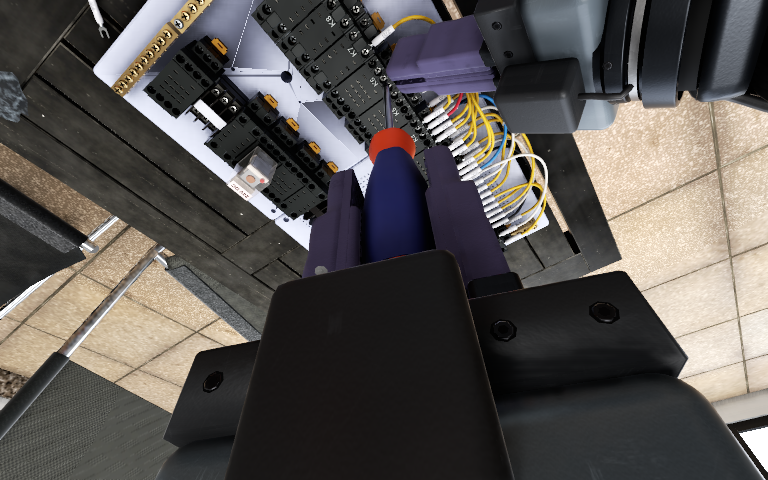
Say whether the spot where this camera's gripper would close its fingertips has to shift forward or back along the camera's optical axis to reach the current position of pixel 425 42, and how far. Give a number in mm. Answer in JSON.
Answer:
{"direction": "forward", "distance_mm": 68}

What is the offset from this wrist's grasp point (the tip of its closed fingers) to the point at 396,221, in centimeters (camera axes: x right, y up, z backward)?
(-0.1, -1.8, 4.1)

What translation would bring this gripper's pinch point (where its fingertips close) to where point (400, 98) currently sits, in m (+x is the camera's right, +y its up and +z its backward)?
(0.007, 0.082, -0.111)

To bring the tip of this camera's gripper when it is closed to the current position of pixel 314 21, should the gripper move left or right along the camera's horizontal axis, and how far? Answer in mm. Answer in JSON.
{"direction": "left", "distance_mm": 50}

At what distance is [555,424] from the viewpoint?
53 mm

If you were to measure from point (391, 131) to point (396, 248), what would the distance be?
0.082 meters

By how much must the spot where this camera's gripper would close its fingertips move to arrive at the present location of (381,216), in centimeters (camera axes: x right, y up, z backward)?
(-0.6, -1.6, 3.7)

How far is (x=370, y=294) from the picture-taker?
53 mm

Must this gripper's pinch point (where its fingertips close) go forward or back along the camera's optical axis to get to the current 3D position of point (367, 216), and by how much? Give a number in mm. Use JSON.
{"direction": "back", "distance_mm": 30}

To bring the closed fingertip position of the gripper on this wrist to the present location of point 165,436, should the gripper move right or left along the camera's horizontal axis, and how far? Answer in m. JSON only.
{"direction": "left", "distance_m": 0.048}

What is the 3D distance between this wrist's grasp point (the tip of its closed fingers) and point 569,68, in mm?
95

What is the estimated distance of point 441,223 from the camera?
4.29 inches

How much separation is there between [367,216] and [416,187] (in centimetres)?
2.2

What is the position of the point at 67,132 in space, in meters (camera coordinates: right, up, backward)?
(-0.288, 0.098, -0.325)

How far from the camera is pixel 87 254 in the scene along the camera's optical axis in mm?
1024

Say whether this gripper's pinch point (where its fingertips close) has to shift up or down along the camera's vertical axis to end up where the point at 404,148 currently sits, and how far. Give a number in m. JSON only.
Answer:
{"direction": "up", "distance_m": 0.019}

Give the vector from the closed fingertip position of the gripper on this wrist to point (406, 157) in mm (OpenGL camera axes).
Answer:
(5, 12, 2)

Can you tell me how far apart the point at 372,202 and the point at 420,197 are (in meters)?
0.017

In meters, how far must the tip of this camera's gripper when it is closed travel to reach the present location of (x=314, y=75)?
0.146

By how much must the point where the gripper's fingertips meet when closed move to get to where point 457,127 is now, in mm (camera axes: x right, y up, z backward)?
(55, 68, -134)
